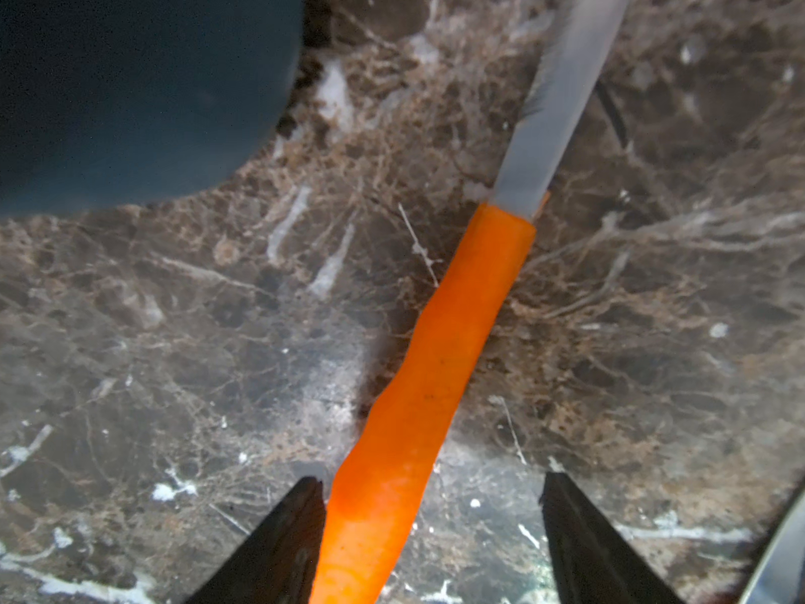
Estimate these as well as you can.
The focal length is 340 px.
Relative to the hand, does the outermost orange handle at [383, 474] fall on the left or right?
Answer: left
